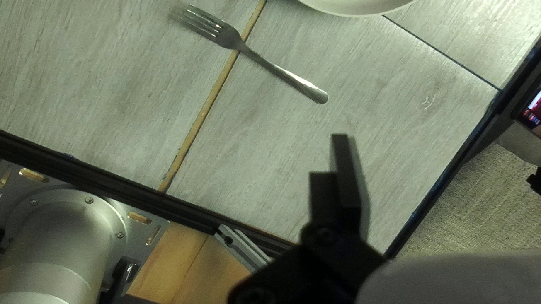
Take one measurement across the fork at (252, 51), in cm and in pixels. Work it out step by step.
Real span: about 17.8 cm
Endpoints: (183, 11), (328, 96)
Span in pixels = sqrt((328 - 183)^2 + (96 - 11)^2) = 168 px
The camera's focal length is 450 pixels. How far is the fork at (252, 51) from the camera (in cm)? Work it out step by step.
Distance from the camera = focal length * real span / span in pixels = 450 * 17.8 / 168 = 47.7 cm
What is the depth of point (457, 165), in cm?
58.3
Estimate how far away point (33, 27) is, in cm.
42.5
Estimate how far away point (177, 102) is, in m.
0.48
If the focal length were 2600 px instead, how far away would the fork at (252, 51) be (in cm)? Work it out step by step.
Distance from the camera = focal length * real span / span in pixels = 2600 * 17.8 / 168 = 275.5 cm
